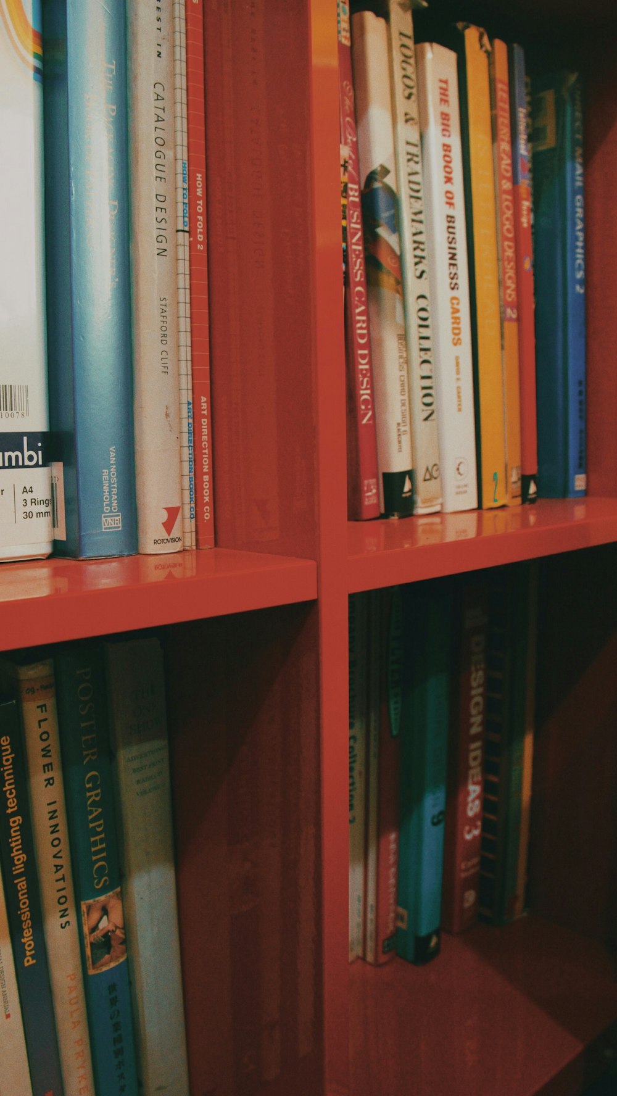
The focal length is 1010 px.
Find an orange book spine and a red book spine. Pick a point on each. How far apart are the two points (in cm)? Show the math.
Orange book spine: pixel (484, 269), depth: about 61.6 cm
Red book spine: pixel (523, 266), depth: about 64.5 cm
Gap in the image plane: about 3.1 cm
Depth gap = 64.5 - 61.6 = 2.9 cm
Straight-line distance = sqrt(gap in the image plane^2 + depth gap^2) = sqrt(3.1^2 + 2.9^2) = 4.2 cm
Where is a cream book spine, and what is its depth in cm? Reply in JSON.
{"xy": [448, 272], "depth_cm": 59.5}
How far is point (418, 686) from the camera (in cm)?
67.2
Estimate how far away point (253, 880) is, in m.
0.492
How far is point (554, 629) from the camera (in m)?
0.744
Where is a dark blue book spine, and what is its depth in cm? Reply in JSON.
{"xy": [574, 293], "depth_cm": 67.2}
